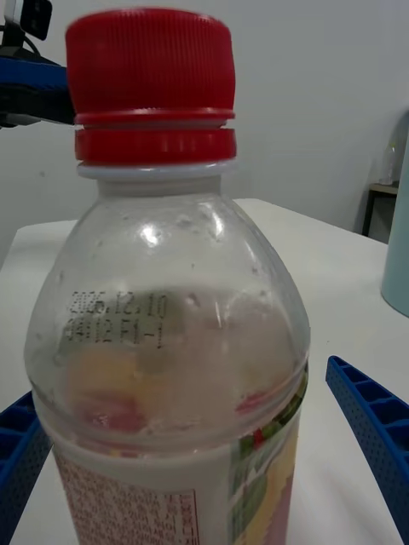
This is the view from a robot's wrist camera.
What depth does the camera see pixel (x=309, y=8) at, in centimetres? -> 130.4 cm
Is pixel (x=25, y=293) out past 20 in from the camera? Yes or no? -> No
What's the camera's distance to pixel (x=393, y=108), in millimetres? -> 1632 mm
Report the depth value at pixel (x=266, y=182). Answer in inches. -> 60.4 in
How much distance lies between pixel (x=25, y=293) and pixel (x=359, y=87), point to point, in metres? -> 1.698 m
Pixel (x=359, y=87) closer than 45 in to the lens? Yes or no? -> No
